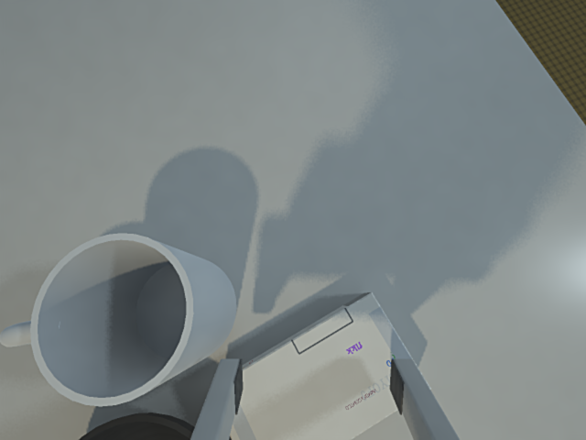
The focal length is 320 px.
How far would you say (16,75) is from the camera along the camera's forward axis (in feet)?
0.865

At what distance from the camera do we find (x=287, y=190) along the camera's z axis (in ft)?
0.753

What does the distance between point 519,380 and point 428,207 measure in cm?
11.8

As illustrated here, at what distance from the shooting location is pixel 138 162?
0.240m

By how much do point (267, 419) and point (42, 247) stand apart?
19.4 centimetres

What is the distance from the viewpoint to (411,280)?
211 millimetres

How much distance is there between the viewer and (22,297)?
21.9cm

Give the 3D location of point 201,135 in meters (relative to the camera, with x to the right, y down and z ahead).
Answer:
(-0.069, -0.064, 0.243)

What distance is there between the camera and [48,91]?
0.848 feet

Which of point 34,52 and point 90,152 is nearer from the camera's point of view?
point 90,152

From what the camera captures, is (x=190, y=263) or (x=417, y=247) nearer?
(x=190, y=263)

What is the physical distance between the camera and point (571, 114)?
234 mm

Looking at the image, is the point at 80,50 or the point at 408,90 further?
the point at 80,50

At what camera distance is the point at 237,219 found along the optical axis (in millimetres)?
226

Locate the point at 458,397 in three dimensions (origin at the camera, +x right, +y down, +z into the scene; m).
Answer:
(0.100, 0.107, 0.193)

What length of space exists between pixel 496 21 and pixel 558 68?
1.001 metres

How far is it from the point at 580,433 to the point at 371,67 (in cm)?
27.3
